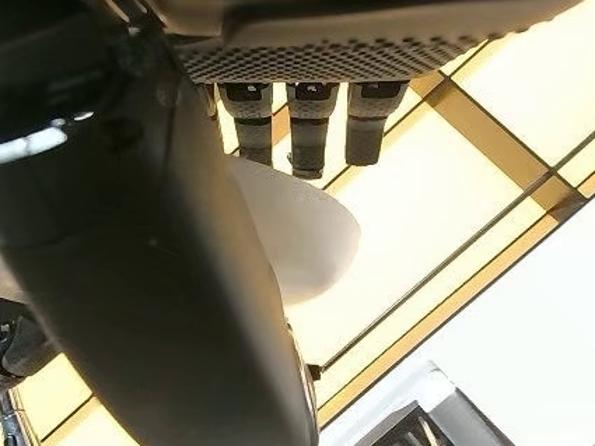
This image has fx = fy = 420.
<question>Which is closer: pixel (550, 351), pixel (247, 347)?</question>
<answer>That would be pixel (247, 347).</answer>
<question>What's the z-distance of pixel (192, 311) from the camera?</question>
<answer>It's about 6.2 centimeters away.</answer>
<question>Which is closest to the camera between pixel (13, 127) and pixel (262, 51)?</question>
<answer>Should be pixel (13, 127).</answer>
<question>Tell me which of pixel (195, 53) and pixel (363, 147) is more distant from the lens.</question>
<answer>I think pixel (363, 147).</answer>
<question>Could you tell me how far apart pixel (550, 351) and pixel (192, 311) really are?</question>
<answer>Approximately 56.2 centimeters.</answer>
